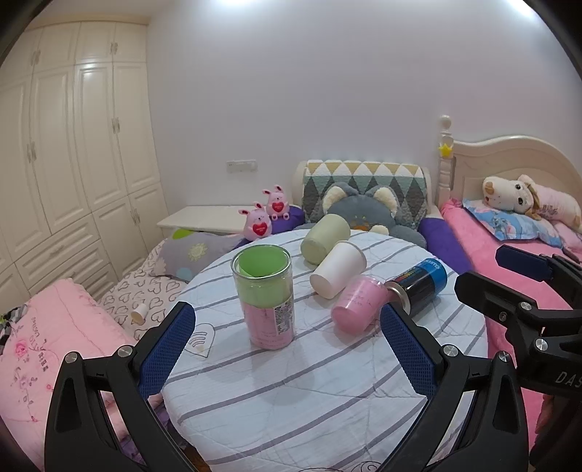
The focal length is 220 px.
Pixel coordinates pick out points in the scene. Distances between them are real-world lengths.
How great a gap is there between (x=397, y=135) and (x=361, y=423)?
1307mm

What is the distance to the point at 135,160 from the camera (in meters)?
1.57

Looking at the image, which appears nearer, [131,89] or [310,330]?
[310,330]

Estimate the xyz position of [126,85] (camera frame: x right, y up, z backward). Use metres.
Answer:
(-1.404, 1.350, -1.230)

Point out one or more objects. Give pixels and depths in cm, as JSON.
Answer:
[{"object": "grey plush cushion", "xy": [364, 211], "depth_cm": 97.7}, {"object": "pale green cup", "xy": [324, 236], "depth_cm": 45.1}, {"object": "white paper cup", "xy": [338, 269], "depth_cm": 35.9}, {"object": "round table", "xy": [291, 392], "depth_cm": 22.0}, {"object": "pink cup", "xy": [357, 303], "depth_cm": 28.0}]

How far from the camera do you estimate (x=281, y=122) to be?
127.7cm

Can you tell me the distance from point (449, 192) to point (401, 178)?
1.146 feet

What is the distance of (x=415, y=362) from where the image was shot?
7.0 centimetres

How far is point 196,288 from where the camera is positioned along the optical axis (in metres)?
0.42

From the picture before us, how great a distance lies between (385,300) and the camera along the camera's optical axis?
294mm

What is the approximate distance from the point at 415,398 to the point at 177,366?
314 millimetres

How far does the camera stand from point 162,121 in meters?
1.57

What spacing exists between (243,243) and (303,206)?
0.46 meters

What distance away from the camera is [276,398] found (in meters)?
0.21

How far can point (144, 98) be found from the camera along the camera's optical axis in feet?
4.82

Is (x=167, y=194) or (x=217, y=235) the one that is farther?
(x=167, y=194)

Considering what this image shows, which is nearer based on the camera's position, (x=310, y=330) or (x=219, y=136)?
(x=310, y=330)

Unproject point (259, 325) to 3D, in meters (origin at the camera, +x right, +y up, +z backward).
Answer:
(-0.032, -0.106, -0.260)
